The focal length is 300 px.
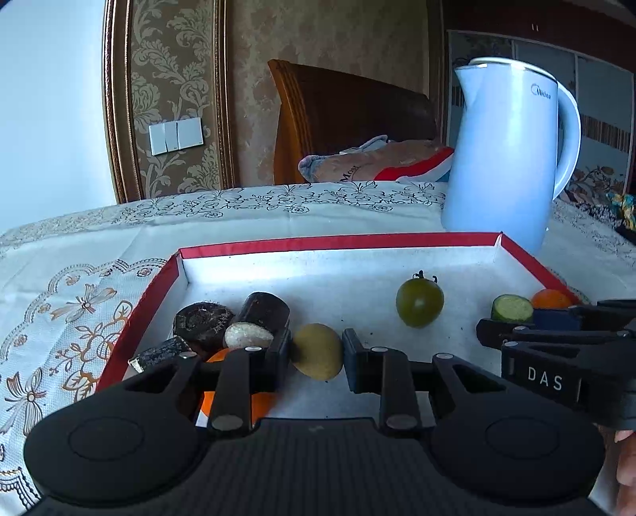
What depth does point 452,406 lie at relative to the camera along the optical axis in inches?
2.56

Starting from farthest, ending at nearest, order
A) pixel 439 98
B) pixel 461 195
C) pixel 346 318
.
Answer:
pixel 439 98 > pixel 461 195 > pixel 346 318

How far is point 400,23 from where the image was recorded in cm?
159.0

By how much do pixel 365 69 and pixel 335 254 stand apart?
1680 mm

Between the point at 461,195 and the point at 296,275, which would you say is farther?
the point at 461,195

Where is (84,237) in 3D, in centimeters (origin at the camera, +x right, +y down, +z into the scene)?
(-35.0, -4.1, 35.2)

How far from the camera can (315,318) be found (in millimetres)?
214

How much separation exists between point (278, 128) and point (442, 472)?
1.186m

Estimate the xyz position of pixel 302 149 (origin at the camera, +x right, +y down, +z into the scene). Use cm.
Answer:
(-4.9, -43.4, 106.6)

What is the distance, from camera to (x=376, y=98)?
1.481 metres

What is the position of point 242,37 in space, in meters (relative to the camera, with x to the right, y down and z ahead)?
(-0.264, -0.824, 0.829)

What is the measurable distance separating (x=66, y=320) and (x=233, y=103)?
0.951m

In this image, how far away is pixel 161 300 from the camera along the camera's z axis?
0.654 feet

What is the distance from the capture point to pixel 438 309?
0.192 metres

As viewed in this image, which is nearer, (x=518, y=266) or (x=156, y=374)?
(x=156, y=374)

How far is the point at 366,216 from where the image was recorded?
395 mm

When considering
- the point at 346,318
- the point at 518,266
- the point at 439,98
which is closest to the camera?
the point at 346,318

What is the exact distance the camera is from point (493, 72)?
232 millimetres

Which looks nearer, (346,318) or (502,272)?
(346,318)

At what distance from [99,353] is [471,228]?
0.392 m

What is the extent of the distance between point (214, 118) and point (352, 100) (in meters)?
0.769

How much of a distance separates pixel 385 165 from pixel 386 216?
30.35 inches

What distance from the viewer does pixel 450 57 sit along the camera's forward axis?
263.6 centimetres
